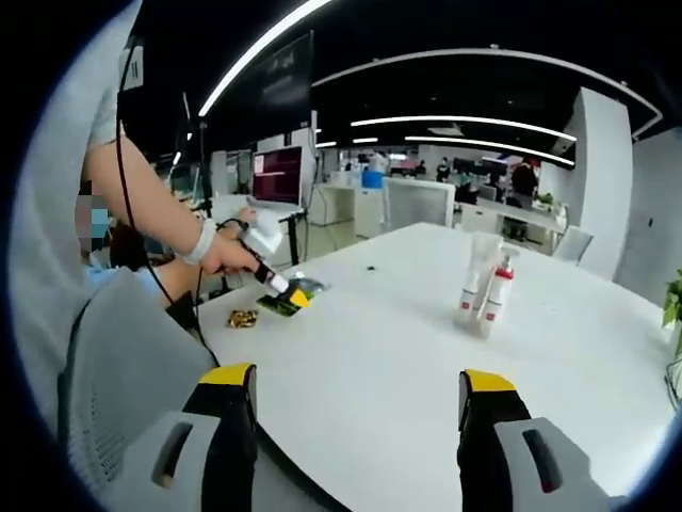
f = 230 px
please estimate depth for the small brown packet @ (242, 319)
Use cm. 41.7 cm.
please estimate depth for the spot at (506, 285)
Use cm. 33.4 cm.
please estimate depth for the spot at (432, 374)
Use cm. 30.2 cm.
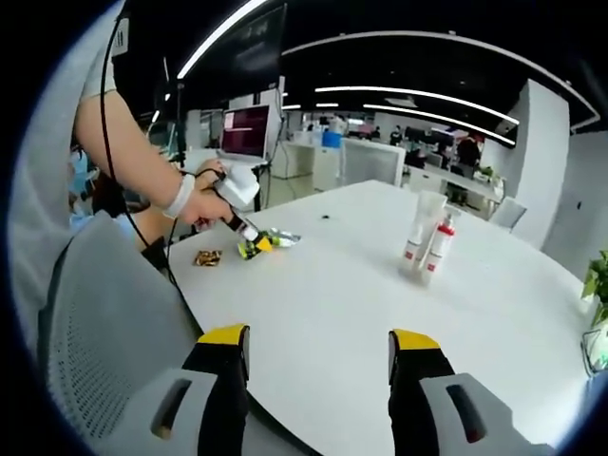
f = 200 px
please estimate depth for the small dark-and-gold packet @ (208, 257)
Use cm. 41.4 cm.
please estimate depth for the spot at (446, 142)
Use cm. 363.9 cm.
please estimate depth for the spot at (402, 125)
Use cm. 462.2 cm.
